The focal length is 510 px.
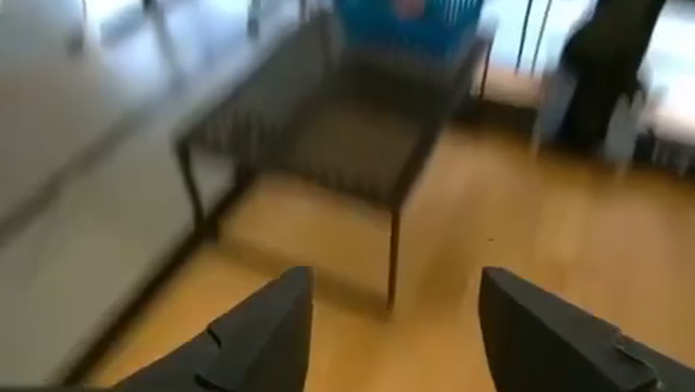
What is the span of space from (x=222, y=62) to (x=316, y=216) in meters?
2.07

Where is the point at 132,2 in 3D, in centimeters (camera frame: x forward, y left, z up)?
(288.7, 122.1, 109.9)

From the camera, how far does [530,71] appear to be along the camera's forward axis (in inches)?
31.32

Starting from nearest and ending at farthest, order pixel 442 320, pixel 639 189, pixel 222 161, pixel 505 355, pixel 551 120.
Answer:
pixel 505 355 → pixel 222 161 → pixel 442 320 → pixel 639 189 → pixel 551 120

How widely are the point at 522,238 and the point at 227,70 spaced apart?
6.947 ft

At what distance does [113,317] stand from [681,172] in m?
0.68

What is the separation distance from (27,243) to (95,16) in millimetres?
1632

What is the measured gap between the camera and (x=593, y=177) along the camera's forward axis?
2.124 ft

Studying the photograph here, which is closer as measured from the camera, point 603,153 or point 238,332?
point 238,332

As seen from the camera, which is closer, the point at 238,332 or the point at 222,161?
the point at 238,332

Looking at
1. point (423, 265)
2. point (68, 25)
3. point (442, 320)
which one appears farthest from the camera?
point (68, 25)

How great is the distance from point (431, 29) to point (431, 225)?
0.22 m

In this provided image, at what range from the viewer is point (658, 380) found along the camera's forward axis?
2.36 inches

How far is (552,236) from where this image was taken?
0.58m

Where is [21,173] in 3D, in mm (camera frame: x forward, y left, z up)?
(1944, 1257, 85)

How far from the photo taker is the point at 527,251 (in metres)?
0.56

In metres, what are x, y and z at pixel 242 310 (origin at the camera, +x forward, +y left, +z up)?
(0.082, 0.017, -0.019)

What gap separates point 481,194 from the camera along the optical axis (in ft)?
2.07

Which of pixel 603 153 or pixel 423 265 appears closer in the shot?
pixel 423 265

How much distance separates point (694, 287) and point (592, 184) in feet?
0.55

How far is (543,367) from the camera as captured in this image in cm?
7.6

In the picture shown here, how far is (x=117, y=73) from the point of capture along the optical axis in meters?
2.44

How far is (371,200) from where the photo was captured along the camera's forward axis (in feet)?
1.36
